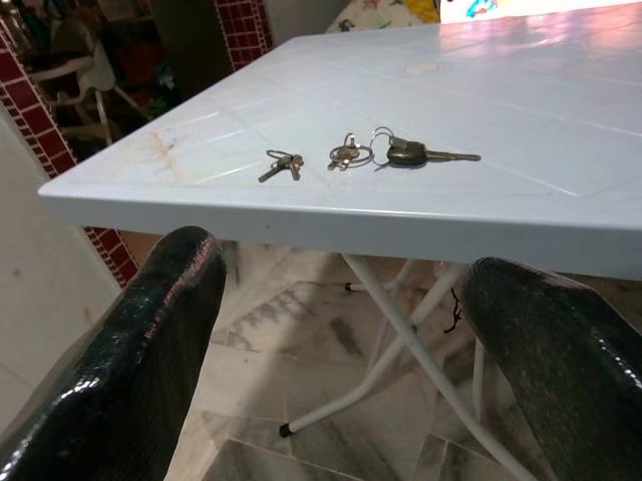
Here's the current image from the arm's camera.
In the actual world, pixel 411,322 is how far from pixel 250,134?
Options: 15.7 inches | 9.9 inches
15.7 inches
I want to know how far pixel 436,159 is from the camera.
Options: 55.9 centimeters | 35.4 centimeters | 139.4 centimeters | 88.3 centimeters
35.4 centimeters
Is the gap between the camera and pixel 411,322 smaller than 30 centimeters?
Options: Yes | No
No
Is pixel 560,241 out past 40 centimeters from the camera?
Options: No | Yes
No
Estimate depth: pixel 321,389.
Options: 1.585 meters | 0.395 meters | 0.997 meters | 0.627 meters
0.997 meters
